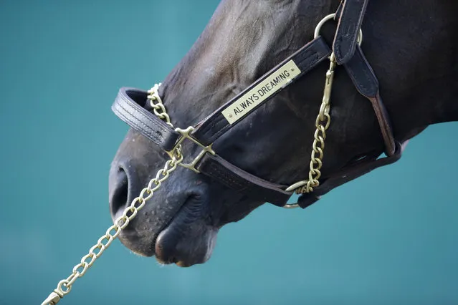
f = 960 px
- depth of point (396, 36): 1.21 meters
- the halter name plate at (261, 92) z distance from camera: 1.25 meters
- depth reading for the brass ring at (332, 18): 1.21 meters
